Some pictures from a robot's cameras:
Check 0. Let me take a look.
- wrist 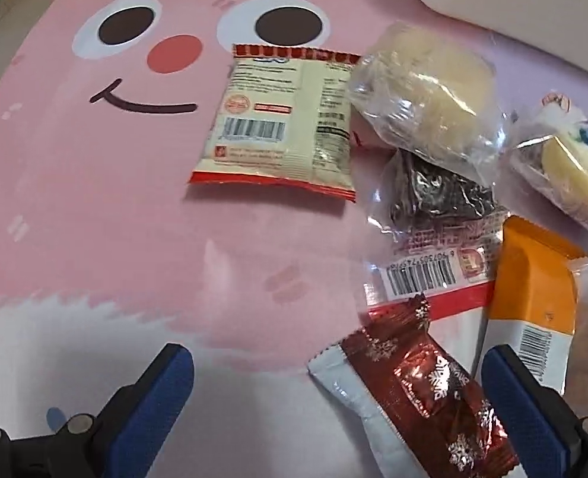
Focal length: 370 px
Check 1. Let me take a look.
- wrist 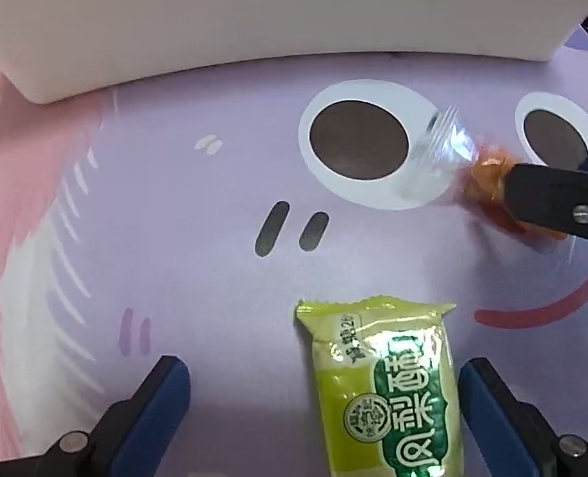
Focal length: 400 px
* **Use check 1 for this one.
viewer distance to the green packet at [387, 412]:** 10.0 cm
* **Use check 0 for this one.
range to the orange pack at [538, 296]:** 12.3 cm
